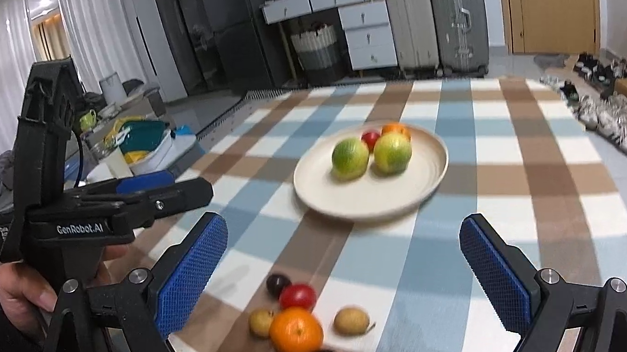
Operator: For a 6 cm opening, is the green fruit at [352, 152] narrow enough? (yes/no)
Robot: Yes.
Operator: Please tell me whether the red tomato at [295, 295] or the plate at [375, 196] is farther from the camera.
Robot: Comparing the plate at [375, 196] and the red tomato at [295, 295], the more distant object is the plate.
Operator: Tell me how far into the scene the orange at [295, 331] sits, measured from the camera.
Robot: The camera sees the orange at [295, 331] at a depth of 17.0 cm.
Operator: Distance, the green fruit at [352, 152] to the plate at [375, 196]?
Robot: The green fruit at [352, 152] and the plate at [375, 196] sit about 6.1 cm from each other.
